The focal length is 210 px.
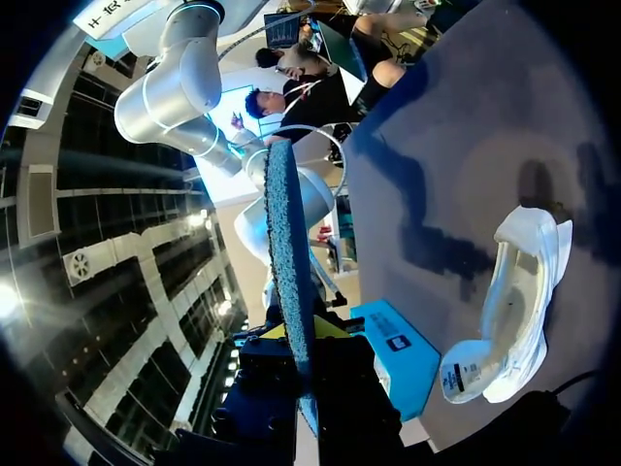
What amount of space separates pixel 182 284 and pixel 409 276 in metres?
5.519

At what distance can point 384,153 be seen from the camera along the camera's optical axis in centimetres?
51.8

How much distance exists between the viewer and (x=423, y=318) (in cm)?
44.2

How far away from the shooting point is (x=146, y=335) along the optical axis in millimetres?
2843

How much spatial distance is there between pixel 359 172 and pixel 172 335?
5101 mm

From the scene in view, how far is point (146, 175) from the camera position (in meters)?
3.675

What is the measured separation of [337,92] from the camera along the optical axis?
3.456ft

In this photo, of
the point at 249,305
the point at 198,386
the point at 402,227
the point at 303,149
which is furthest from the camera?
the point at 198,386

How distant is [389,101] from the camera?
15.89 inches

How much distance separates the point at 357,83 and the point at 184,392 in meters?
5.902

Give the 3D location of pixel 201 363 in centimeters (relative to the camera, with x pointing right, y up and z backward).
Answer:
(-287.7, -337.7, -420.0)

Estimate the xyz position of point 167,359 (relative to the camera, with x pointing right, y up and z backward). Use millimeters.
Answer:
(-3126, -2700, -3136)

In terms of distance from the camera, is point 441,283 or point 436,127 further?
point 441,283

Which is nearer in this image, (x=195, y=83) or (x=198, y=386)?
(x=195, y=83)

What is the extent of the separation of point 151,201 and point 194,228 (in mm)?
1774

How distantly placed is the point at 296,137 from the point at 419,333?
137.3cm

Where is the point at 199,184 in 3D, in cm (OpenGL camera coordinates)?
(-348.3, 168.3, -574.8)

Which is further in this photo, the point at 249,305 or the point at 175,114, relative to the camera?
the point at 249,305

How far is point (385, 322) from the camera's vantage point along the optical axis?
0.560 metres

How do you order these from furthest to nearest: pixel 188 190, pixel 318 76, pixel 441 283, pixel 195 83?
pixel 188 190, pixel 318 76, pixel 441 283, pixel 195 83

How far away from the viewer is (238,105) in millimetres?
1290

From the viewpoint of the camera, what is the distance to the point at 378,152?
55.1cm

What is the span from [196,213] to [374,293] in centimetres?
626.1
